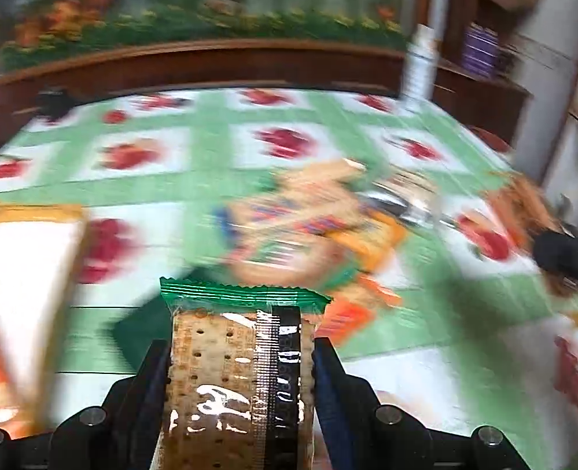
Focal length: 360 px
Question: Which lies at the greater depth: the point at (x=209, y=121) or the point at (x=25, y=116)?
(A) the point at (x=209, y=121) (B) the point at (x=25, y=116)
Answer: (B)

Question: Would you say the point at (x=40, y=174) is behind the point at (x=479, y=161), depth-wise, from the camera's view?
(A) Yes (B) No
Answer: (B)

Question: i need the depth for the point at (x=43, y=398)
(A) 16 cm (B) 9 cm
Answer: (A)

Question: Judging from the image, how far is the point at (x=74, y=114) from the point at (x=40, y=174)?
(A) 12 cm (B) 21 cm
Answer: (B)

